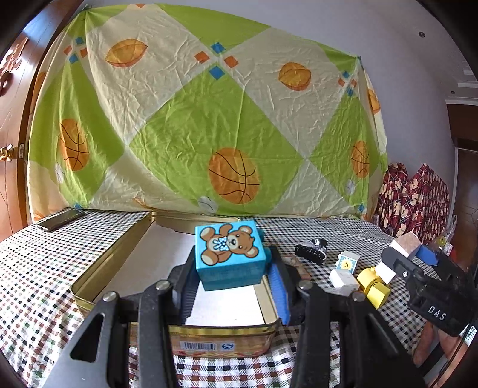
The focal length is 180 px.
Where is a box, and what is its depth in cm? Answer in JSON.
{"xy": [231, 259], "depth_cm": 9.4}
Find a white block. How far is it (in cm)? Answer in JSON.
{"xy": [384, 271], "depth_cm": 12.9}
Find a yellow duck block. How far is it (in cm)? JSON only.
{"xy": [379, 291], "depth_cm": 17.7}
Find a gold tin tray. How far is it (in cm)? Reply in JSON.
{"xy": [198, 341], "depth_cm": 11.3}
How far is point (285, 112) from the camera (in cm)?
51.0
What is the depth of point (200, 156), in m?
0.48
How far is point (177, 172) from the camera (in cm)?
48.1
